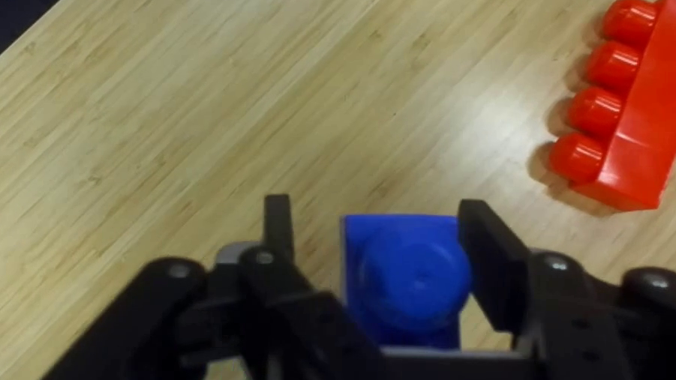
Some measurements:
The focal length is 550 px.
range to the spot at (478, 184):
356 mm
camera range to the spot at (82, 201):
329 mm
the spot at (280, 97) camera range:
349 mm
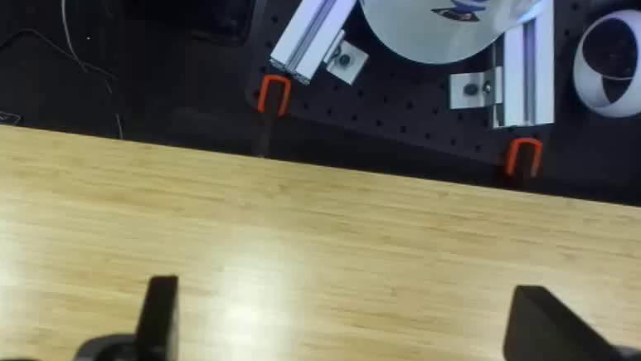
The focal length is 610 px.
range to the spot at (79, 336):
555 mm
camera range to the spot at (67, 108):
1356 mm
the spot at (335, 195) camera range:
568 mm
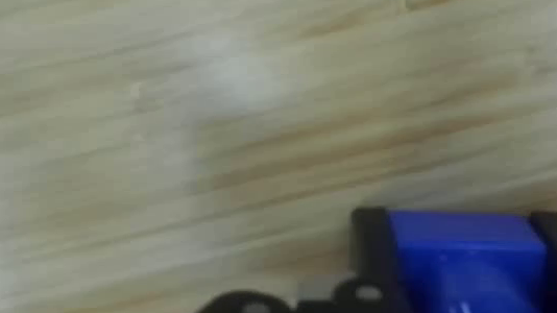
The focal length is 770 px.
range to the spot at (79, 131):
167 mm
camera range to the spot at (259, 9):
158 mm
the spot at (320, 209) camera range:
169 mm
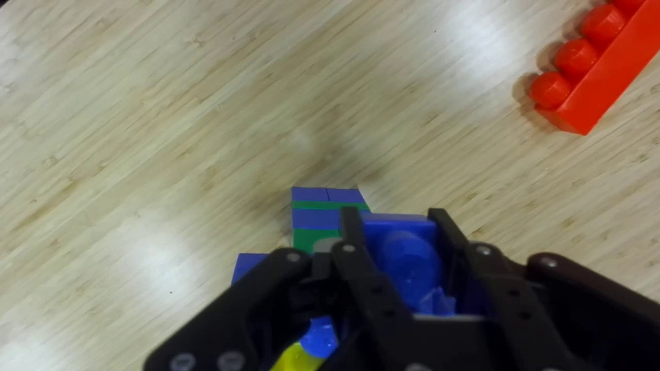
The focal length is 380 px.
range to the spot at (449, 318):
97 mm
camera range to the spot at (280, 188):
347 mm
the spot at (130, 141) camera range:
322 mm
